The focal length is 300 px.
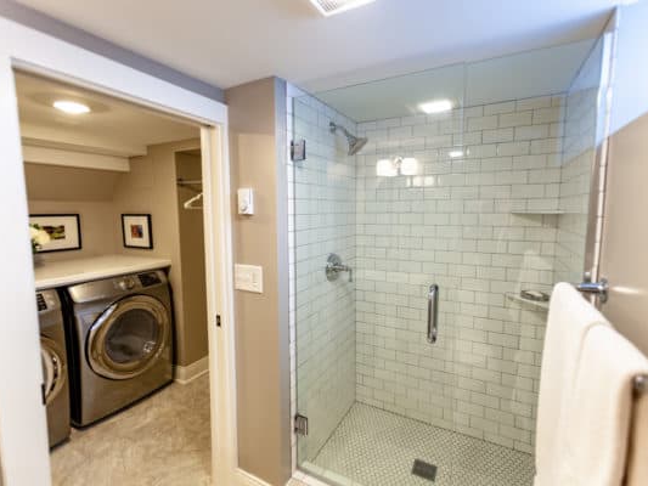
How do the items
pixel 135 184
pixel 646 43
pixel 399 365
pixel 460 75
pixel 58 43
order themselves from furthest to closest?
pixel 135 184
pixel 399 365
pixel 460 75
pixel 58 43
pixel 646 43

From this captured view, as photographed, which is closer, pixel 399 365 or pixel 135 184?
pixel 399 365

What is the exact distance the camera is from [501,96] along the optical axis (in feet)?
5.93

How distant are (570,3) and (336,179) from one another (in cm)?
138

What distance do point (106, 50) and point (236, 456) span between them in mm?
2113

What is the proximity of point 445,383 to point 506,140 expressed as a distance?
1681 millimetres

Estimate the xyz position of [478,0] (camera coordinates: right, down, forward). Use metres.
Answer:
(0.48, -0.76, 0.95)

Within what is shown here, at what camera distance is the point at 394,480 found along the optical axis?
1.81 metres

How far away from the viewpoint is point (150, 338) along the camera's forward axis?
8.49 feet

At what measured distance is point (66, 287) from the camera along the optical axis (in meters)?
2.04

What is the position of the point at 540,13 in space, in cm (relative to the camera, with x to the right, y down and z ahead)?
(73, -77, 103)

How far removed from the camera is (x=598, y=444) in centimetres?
54

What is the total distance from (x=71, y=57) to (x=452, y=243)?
2.13 meters

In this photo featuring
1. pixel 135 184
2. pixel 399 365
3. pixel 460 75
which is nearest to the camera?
pixel 460 75

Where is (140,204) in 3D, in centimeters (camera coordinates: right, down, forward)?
(-176, -37, 291)

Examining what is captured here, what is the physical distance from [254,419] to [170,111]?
1.66 metres

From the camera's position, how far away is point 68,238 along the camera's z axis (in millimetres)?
2790

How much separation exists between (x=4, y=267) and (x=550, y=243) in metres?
2.53

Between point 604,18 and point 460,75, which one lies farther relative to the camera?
point 460,75

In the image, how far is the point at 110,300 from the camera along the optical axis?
222 centimetres

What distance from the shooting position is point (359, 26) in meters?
1.08

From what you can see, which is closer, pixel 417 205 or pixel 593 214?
pixel 593 214

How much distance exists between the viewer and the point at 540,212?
182 centimetres
